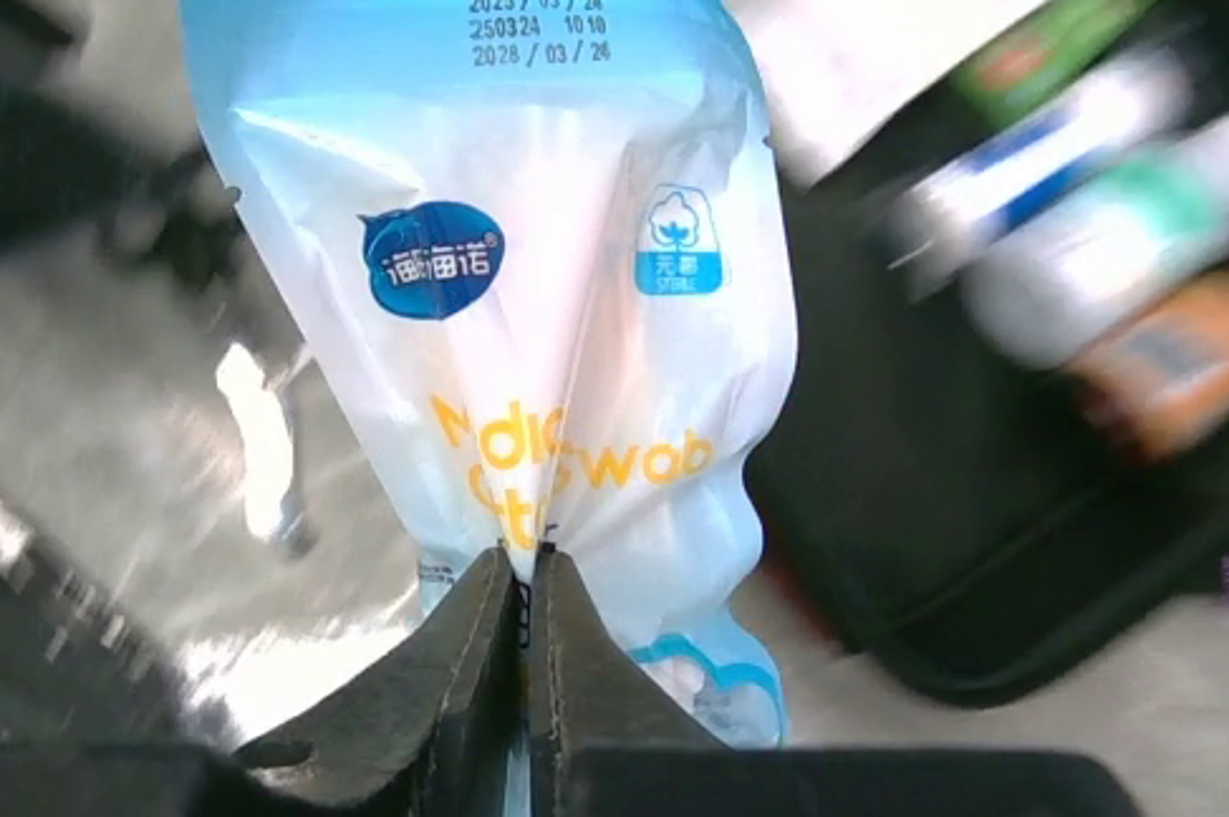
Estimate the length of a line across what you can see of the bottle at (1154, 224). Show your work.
Real span: about 4.1 cm
Edges: (1115, 166), (1190, 277)
Apparent span = sqrt((1190 - 1115)^2 + (277 - 166)^2) = 134 px
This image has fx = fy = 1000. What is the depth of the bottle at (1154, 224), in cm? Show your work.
Depth = focal length * real span / apparent span = 1000 * 4.1 / 134 = 30.6 cm
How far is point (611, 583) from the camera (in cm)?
14.6
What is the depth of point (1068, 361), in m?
0.318
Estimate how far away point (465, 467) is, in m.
0.138
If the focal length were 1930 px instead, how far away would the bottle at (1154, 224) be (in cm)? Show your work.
Depth = focal length * real span / apparent span = 1930 * 4.1 / 134 = 59.1 cm
